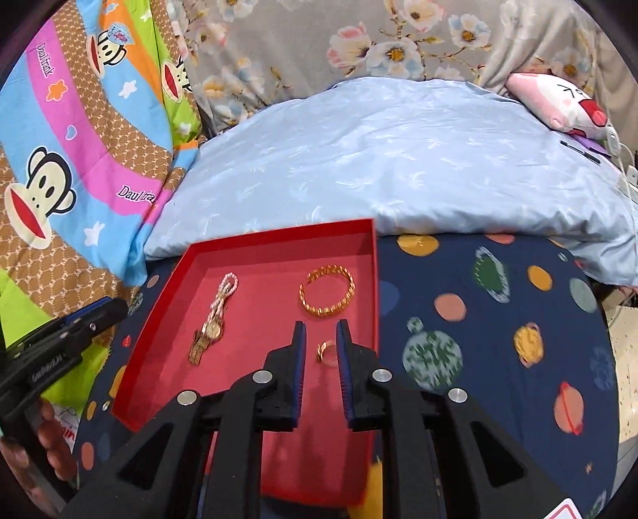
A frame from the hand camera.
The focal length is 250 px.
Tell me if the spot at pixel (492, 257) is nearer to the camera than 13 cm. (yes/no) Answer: No
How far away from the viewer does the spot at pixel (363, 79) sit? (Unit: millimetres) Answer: 737
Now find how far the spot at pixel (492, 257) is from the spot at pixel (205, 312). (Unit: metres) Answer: 0.34
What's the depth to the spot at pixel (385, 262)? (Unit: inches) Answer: 10
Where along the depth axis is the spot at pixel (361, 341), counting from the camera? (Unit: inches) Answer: 8
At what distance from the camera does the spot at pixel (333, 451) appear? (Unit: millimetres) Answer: 148
